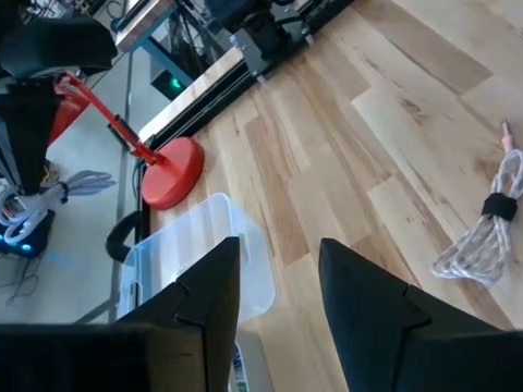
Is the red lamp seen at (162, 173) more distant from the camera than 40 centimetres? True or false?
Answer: True
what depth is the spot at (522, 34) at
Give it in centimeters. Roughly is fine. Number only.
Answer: 39
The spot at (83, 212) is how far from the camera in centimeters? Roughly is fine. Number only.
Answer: 327
